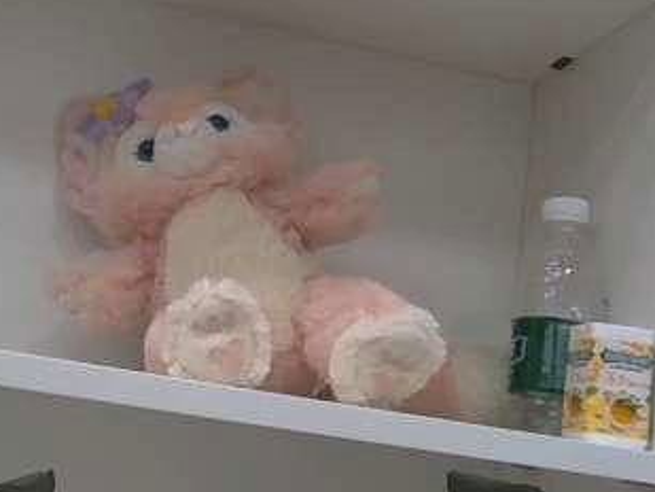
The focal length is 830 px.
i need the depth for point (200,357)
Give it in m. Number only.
0.472

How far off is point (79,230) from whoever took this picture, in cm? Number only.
64.9

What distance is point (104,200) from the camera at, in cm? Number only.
60.1

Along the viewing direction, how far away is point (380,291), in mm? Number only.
539

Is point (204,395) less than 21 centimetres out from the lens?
No

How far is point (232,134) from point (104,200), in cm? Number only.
10.5

